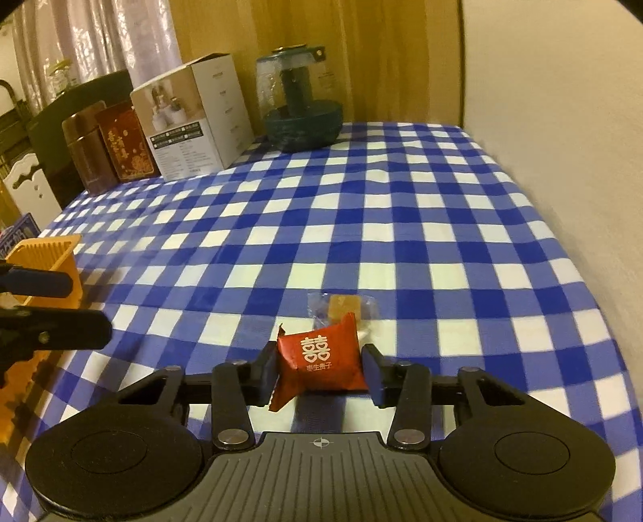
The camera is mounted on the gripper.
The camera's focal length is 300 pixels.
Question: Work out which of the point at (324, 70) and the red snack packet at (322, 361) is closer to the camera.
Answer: the red snack packet at (322, 361)

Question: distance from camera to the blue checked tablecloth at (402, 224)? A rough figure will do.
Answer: 0.27 m

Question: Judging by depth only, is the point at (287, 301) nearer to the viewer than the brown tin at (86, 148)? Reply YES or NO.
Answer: YES

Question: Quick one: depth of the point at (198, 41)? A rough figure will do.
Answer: 0.39 m

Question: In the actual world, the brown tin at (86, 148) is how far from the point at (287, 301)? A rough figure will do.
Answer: 0.59 m

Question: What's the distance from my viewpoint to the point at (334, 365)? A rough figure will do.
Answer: 0.13 m

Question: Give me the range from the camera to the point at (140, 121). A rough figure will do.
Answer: 0.39 m

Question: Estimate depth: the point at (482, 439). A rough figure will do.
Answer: 0.05 m

